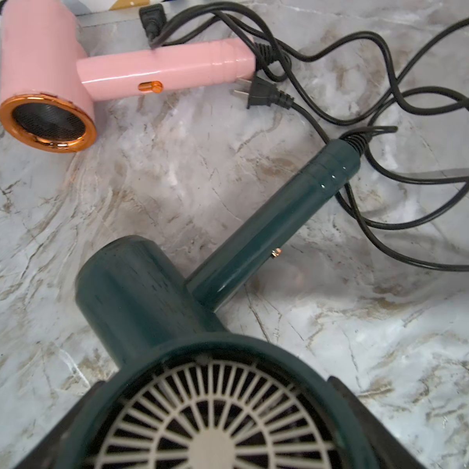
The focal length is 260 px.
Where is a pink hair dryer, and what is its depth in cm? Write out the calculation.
Position in the image: (41, 70)
Opposite edges: (0, 75), (245, 80)
Apparent size = √((245 - 0)² + (80 - 75)²) = 245 px
Physical size ≈ 21.1 cm
Distance = focal length · physical size / apparent size = 260 · 21.1 / 245 = 22.4 cm
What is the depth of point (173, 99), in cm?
27.7
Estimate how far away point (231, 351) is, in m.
0.08
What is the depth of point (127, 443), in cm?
6.0
